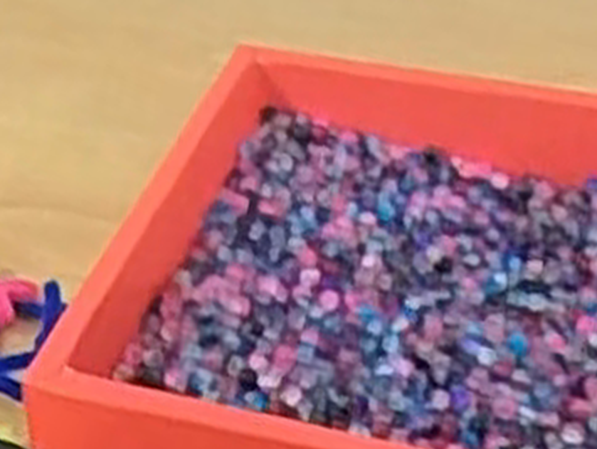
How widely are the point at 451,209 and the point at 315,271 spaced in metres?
0.074

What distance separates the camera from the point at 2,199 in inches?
23.43

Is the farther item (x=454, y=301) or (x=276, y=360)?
(x=454, y=301)

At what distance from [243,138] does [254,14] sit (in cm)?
16.0

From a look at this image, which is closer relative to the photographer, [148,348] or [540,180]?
[148,348]

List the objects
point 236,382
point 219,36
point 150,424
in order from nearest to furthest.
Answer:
point 150,424, point 236,382, point 219,36

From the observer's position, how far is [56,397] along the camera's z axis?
416 mm

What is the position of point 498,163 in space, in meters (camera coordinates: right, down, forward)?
(0.087, -0.027, 0.583)

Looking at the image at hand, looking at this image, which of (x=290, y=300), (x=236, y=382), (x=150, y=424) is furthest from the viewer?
(x=290, y=300)

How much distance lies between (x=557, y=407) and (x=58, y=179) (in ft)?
0.838

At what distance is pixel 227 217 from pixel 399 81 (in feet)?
0.337

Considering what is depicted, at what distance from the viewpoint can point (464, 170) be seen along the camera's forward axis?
584 mm

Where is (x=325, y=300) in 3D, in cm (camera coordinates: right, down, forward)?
(1.0, 2.9, 51.8)

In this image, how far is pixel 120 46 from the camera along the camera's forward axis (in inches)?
28.05

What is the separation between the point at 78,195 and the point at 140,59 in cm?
13.3

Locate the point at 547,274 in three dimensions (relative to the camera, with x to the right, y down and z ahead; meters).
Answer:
(0.100, 0.020, 0.541)

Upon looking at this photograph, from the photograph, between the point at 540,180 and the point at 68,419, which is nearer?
the point at 68,419

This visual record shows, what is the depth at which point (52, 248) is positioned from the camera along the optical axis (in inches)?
22.38

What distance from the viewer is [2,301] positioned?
51.8 cm

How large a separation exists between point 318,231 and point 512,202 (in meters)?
0.089

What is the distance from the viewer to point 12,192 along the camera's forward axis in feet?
1.965

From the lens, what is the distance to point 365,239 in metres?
0.543

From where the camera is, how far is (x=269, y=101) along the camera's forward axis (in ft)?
1.973
